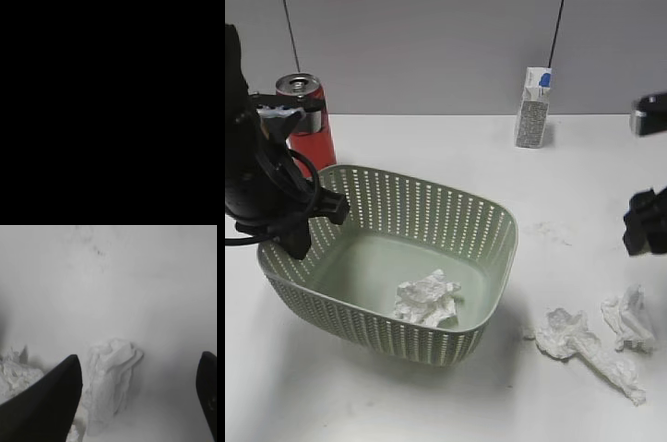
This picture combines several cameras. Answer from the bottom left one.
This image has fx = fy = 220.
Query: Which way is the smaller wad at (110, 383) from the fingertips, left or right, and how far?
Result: left 0.9 inches
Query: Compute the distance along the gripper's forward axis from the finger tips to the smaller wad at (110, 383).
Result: roughly 1.9 inches
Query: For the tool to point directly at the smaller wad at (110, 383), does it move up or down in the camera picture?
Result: down
